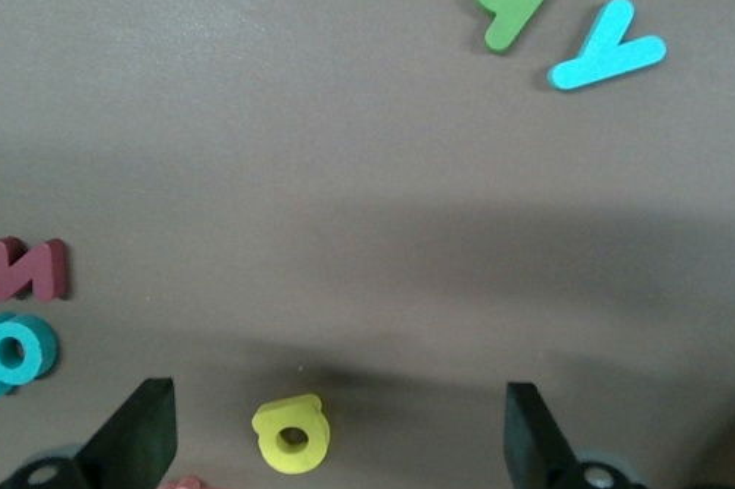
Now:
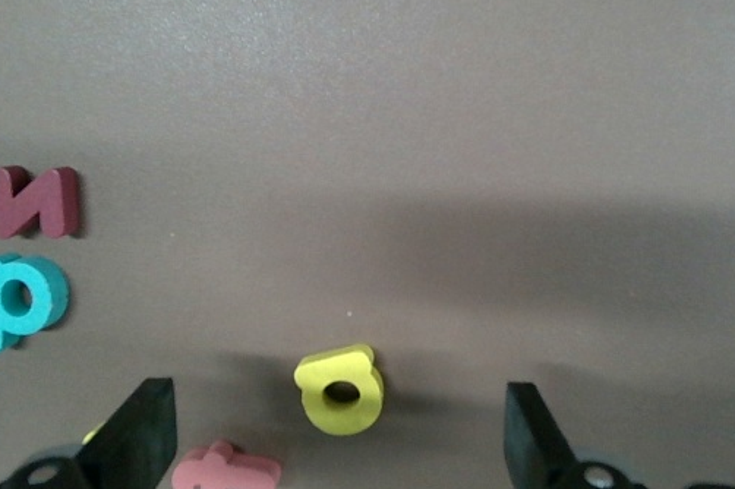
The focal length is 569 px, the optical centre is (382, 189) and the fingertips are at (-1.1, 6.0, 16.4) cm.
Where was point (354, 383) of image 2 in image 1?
[303, 429]
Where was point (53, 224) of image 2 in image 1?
[44, 289]
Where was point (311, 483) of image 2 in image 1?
out of view
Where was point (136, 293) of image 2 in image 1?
[116, 348]
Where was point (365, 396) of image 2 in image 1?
[313, 440]
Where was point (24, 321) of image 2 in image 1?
[17, 373]
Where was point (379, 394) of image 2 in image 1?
[325, 438]
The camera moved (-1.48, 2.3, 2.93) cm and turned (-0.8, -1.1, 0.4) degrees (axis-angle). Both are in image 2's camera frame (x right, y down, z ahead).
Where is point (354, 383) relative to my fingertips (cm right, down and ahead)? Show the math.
Same point in image 1: (303, 429)
Lens distortion: small
Corrected for the turn = (303, 429) rotated by (0.8, 1.1, -0.4) degrees = (316, 420)
Shift in x = 316 - 354 = -38 px
Pixels from centre = 316 - 382 = -66 px
Depth = (focal length * move right - pixels from centre * move ahead) / shift = (569 * (-1.48) - (-66) * 2.93) / (-38) = (-842.12 - (-193.38)) / (-38) = -648.74 / (-38) = 17.1 cm
Right of the camera = (x - centre x) * depth / focal length = (354 - 382) * 17.1 / 569 = -0.8 cm
Down from the camera = (y - centre y) * depth / focal length = (383 - 189) * 17.1 / 569 = 5.8 cm
Offset = (right, down, depth) - fingertips = (-0.8, 5.8, 17.1) - (-1.1, 6.0, 16.4) = (0.3, -0.2, 0.7) cm
Is that point where the fingertips would close? maybe
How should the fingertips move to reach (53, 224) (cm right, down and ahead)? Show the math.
Same point in image 1: (44, 289)
Lens distortion: small
Corrected for the turn = (44, 289) rotated by (0.8, 1.1, -0.4) degrees = (60, 282)
Shift in y = 282 - 224 = 58 px
Pixels from centre = 282 - 189 = 93 px
Depth = (focal length * move down - pixels from centre * move ahead) / shift = (569 * 2.3 - 93 * 2.93) / 58 = (1308.7 - 272.49) / 58 = 1036.21 / 58 = 17.9 cm
Right of the camera: about -10.5 cm
Down from the camera: about 1.1 cm
Offset = (right, down, depth) - fingertips = (-10.5, 1.1, 17.9) - (-1.1, 6.0, 16.4) = (-9.4, -4.9, 1.5) cm
Is that point where the fingertips would close? no
